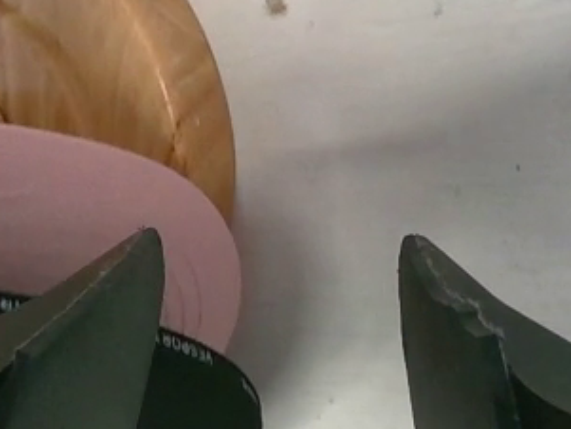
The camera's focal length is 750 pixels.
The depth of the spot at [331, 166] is 19.5cm.
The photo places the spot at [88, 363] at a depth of 10.5cm.
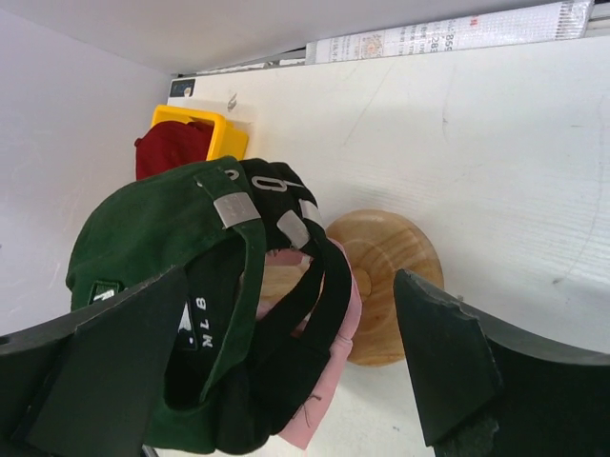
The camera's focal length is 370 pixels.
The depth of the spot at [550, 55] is 28.8cm.
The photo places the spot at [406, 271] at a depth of 14.0cm.
